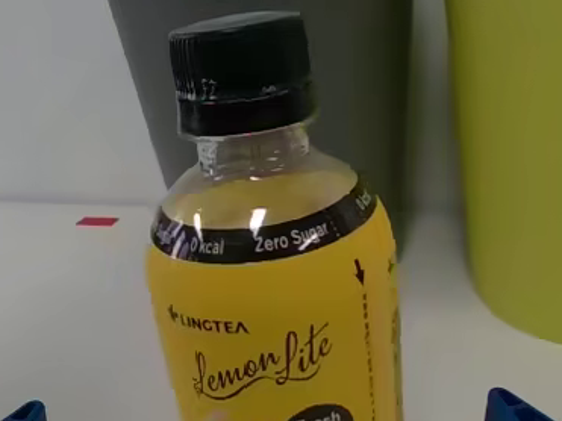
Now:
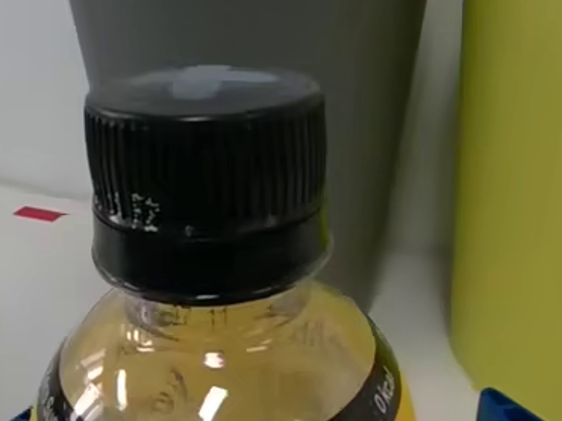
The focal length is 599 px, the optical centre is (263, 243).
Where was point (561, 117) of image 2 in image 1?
[529, 62]
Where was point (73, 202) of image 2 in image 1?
[125, 207]
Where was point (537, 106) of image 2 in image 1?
[509, 57]
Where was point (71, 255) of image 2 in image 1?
[130, 249]
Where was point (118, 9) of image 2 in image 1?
[157, 23]
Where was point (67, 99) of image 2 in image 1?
[113, 115]
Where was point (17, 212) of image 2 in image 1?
[80, 222]
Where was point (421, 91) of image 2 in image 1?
[425, 67]
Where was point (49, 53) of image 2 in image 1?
[94, 77]
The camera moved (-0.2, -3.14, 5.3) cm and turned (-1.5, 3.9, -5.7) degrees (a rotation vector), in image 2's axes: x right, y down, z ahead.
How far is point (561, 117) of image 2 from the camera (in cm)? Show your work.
Same point in image 1: (529, 62)
Lens distortion: small
With the camera's turn undone = (529, 62) rotated by (1.5, -3.9, 5.7) degrees = (500, 75)
Parallax in x = 500 − 561 = -61 px
Pixels from centre = 500 − 263 = 237 px
Depth = (focal length × move right − pixels from centre × move ahead) ÷ parallax = (599 × (-0.2) − 237 × 5.3) ÷ (-61) = (-119.8 − 1256.1) ÷ (-61) = -1375.9 ÷ (-61) = 22.6 cm
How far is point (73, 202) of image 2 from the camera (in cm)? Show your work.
Same point in image 1: (125, 207)
Lens distortion: small
With the camera's turn undone = (125, 207) rotated by (1.5, -3.9, 5.7) degrees = (86, 175)
Parallax in y = 175 − 202 = -27 px
Pixels from centre = 175 − 243 = -68 px
Depth = (focal length × move down − pixels from centre × move ahead) ÷ parallax = (599 × (-3.14) − (-68) × 5.3) ÷ (-27) = (-1880.86 − (-360.4)) ÷ (-27) = -1520.46 ÷ (-27) = 56.3 cm
